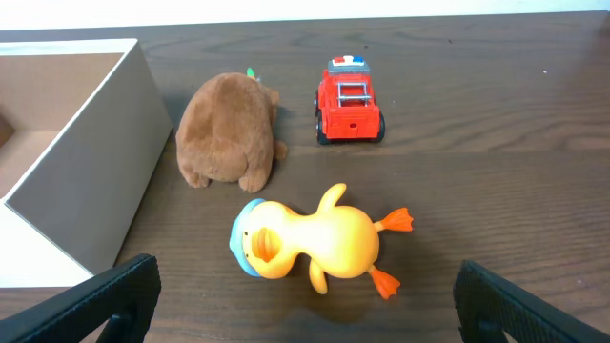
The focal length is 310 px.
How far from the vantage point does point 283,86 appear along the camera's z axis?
40.1 centimetres

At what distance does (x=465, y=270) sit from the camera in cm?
8.7

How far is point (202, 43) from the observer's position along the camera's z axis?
495 millimetres

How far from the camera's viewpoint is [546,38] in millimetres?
470

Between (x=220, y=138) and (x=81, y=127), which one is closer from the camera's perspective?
(x=81, y=127)

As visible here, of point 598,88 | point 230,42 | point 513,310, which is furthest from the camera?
point 230,42

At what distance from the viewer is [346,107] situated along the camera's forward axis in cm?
27.3

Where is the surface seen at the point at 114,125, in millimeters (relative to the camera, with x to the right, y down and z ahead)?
(-147, -35, 242)

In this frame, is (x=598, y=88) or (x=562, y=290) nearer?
(x=562, y=290)

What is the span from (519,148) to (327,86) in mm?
206

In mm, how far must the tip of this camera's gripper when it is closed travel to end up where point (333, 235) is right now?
106

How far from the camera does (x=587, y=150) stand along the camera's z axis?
30.7cm

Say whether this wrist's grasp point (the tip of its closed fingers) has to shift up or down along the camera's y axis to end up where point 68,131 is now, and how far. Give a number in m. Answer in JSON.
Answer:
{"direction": "up", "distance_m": 0.059}

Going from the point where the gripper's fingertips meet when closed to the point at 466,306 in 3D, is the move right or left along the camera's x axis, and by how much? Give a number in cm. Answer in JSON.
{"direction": "right", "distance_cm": 4.6}

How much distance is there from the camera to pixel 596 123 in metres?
0.33

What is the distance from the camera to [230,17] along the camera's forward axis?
54.7 cm

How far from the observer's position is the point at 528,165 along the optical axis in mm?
295

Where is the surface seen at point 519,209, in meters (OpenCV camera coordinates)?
(0.186, 0.033, 0.262)

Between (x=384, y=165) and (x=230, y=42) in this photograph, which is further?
(x=230, y=42)

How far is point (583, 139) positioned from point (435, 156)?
0.524 feet

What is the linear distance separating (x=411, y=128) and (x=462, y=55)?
193 millimetres

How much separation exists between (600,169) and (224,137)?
34.7cm

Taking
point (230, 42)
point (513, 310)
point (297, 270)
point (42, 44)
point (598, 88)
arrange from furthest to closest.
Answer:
1. point (230, 42)
2. point (598, 88)
3. point (42, 44)
4. point (297, 270)
5. point (513, 310)

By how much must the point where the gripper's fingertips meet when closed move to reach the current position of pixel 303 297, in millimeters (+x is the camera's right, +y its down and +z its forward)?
(1, 55, 123)

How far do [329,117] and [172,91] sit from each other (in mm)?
237

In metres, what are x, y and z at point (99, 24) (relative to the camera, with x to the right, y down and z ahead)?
(-0.366, -0.264, 0.553)

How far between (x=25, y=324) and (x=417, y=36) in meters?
0.54
